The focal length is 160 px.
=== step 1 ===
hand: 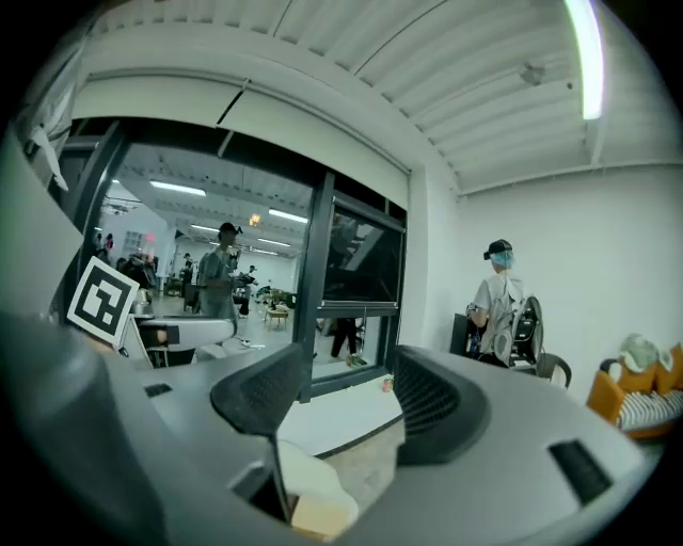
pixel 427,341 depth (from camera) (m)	1.30
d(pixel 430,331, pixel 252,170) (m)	3.21
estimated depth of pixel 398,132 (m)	1.14
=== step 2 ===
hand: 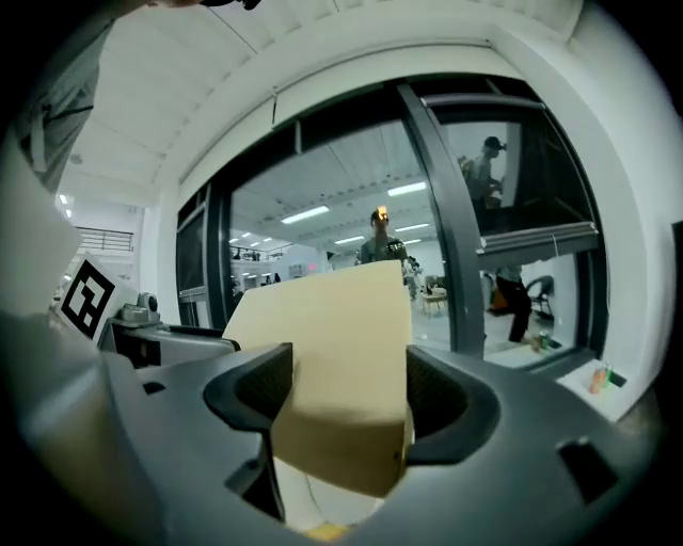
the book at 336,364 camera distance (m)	0.08
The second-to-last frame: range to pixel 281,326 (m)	3.95
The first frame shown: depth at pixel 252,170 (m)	2.10
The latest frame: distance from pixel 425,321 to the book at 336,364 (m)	3.56
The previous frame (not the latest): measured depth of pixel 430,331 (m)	1.33
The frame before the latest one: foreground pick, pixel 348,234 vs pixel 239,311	pixel 348,234
